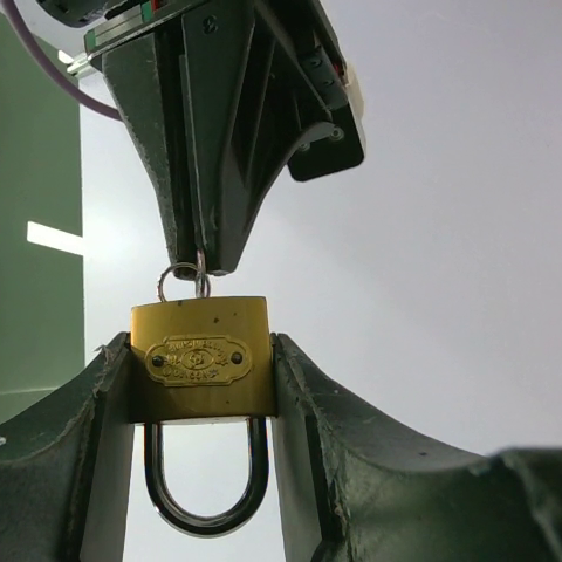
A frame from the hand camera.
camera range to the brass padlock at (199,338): 13cm.
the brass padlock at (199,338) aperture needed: 3cm.
